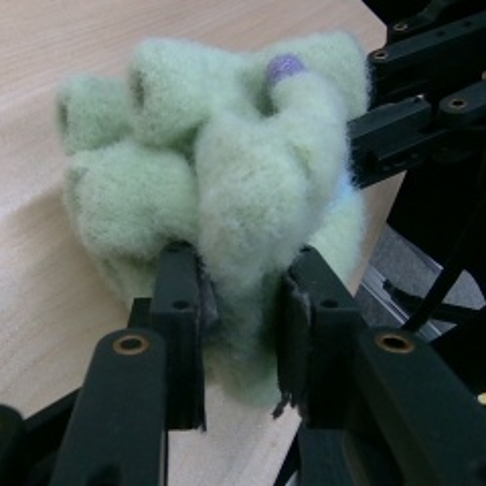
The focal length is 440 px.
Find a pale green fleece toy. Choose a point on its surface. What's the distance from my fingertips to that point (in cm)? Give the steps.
Where the fingertips would meet: pixel (238, 272), depth ≈ 11.4 cm
Pale green fleece toy: pixel (207, 146), depth ≈ 8.9 cm
Forward = object depth − fingertip depth = 8.9 − 11.4 = -2.5 cm
Right of the fingertips ≈ -0.8 cm
Down from the fingertips ≈ -2.7 cm
Total distance = √(forward² + right² + down²) = √((-2.5)² + (-0.8)² + (-2.7)²) = 3.8 cm
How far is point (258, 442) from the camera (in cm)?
13.3
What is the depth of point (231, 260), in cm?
8.6
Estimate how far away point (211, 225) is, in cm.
8.5
